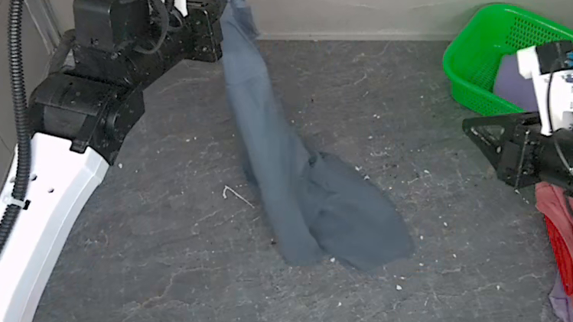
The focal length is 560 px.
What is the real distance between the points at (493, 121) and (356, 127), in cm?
51.6
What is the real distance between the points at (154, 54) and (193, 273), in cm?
48.4
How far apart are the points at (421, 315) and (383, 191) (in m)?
0.214
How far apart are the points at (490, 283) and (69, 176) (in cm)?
70.3
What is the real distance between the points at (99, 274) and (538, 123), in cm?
71.8
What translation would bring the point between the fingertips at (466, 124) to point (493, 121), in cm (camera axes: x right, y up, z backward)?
1.3, 0.6, 5.4
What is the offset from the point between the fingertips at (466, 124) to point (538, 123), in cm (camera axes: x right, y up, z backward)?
4.1, 0.7, 10.0
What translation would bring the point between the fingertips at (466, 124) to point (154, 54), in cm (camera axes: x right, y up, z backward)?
-33.9, 7.6, 9.5
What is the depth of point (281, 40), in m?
1.215
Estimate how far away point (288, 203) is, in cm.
85.4
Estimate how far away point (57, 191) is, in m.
0.443
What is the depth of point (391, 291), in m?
0.880
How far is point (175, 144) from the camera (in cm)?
106.1
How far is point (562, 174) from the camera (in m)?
0.533
